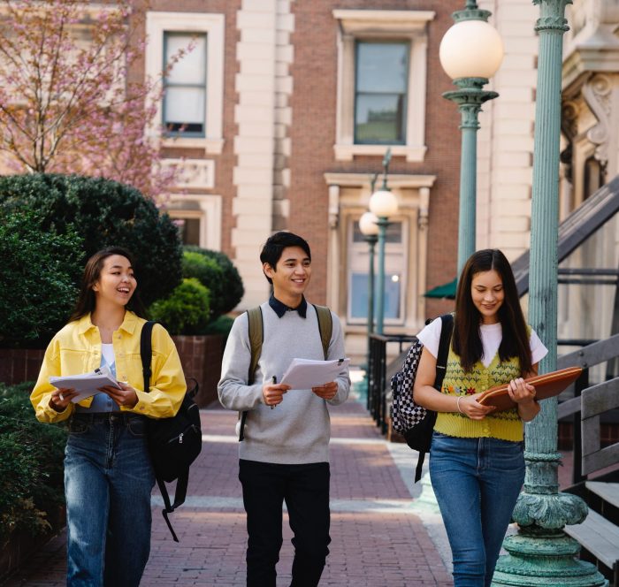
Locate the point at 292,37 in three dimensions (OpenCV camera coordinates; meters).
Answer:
(-0.38, -5.66, 26.38)

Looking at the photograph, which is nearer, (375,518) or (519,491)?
(519,491)

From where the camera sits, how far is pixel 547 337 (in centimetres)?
672

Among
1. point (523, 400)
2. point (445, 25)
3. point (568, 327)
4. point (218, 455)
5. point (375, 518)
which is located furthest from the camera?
point (445, 25)

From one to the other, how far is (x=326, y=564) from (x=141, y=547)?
258 centimetres

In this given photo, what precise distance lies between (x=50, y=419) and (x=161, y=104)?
21.7 m

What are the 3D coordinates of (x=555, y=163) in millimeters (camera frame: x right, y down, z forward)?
(1408, -741, 6824)

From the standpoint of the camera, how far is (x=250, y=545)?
558 cm

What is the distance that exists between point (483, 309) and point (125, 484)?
1.83 m

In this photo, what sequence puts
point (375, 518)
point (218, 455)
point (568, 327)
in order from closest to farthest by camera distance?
point (375, 518) → point (218, 455) → point (568, 327)

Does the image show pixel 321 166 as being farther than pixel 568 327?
Yes

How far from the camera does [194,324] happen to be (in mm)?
19156

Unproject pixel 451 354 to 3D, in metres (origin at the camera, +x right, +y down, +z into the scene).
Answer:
(0.66, 0.28, 5.53)

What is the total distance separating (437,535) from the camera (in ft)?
29.3

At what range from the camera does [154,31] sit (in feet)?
85.3

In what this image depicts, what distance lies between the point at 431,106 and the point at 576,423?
18535mm

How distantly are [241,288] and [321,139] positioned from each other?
452 centimetres

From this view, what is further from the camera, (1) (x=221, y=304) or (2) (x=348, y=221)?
(2) (x=348, y=221)

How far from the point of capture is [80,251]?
10.6m

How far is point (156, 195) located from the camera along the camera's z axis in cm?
2012

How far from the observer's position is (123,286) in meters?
5.62

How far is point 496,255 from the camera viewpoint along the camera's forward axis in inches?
218

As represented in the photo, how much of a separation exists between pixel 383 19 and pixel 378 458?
1499cm
